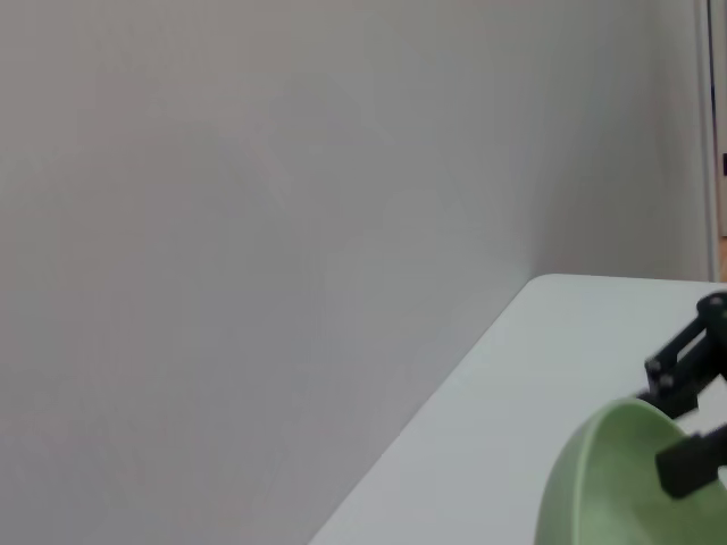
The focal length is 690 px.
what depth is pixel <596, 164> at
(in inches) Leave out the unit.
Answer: 38.7
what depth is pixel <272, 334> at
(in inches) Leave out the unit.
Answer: 20.7
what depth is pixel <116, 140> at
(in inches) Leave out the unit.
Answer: 16.4
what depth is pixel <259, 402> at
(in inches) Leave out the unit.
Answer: 20.6
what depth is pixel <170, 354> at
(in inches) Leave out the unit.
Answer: 18.0
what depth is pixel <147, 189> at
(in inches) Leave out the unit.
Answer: 17.1
